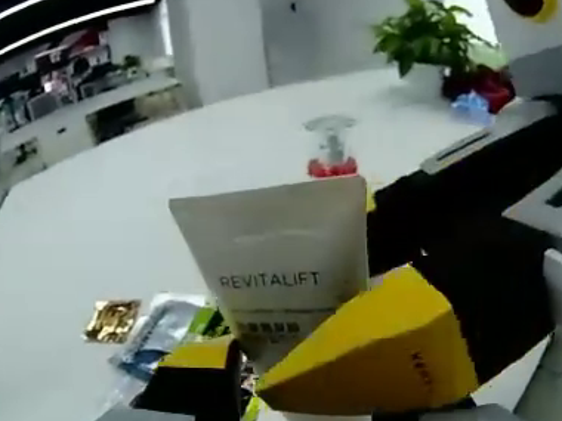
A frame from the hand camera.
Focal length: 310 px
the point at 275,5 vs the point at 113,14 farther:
point at 113,14
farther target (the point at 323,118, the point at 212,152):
point at 212,152
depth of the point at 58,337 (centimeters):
28
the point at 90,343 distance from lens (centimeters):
28
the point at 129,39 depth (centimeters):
502
